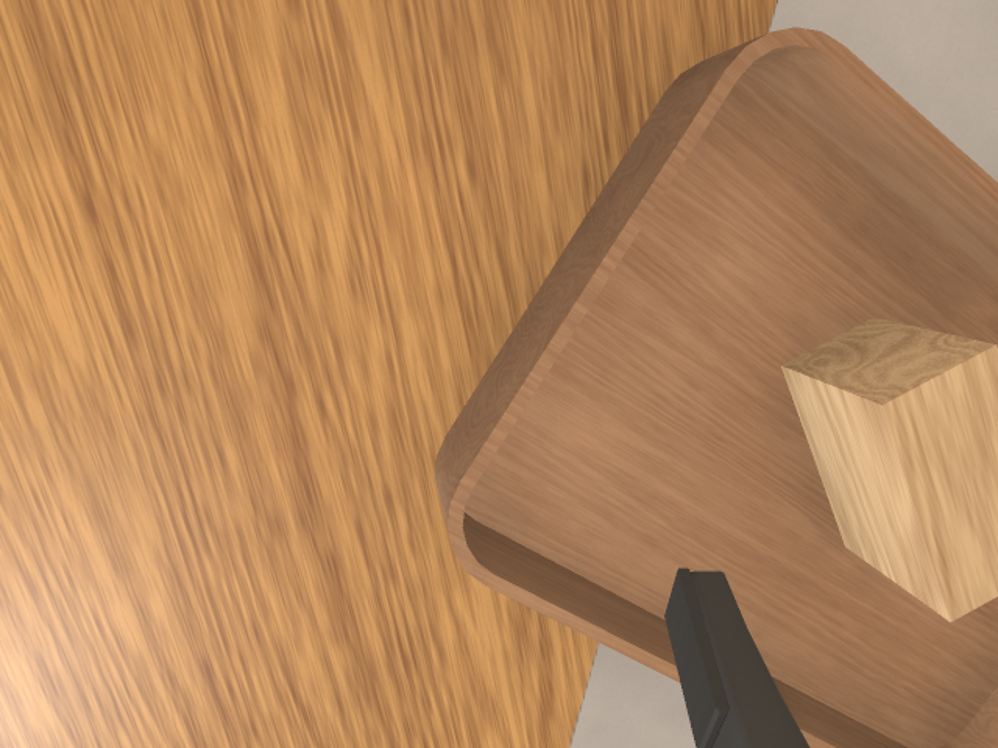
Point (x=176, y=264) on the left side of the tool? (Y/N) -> Y
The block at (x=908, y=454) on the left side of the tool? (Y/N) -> N
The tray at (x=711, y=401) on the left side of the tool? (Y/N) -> N
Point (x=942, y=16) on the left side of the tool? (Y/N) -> N
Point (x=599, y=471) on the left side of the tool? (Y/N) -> N
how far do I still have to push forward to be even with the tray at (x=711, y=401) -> About 4.4 inches along the axis.
